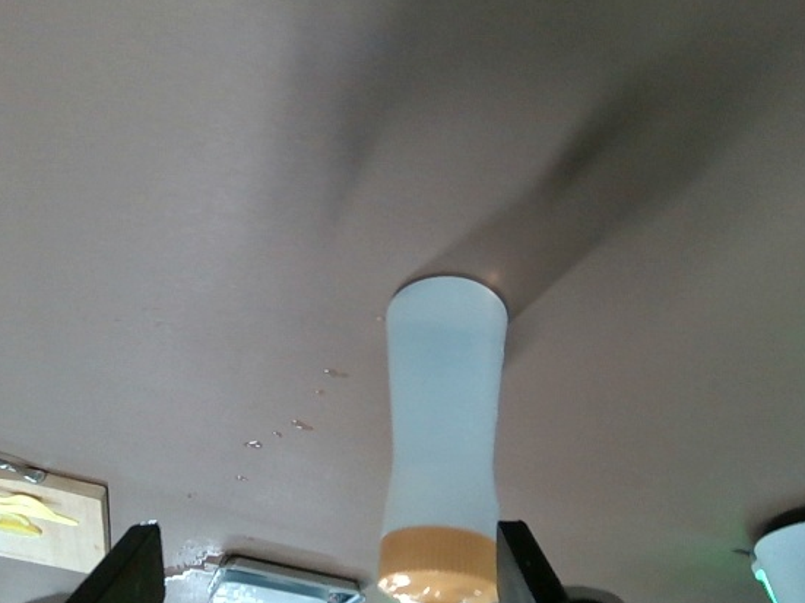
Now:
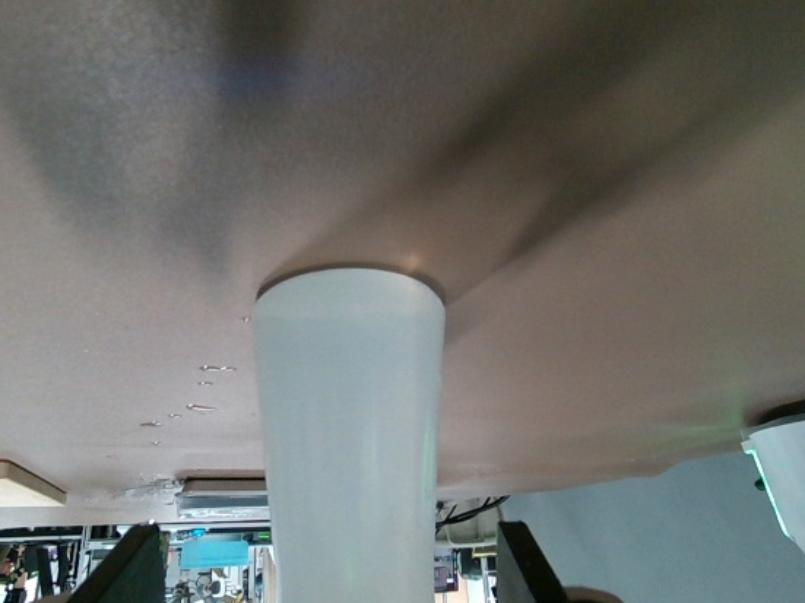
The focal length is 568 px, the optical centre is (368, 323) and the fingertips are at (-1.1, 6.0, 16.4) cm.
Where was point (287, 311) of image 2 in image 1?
[411, 311]
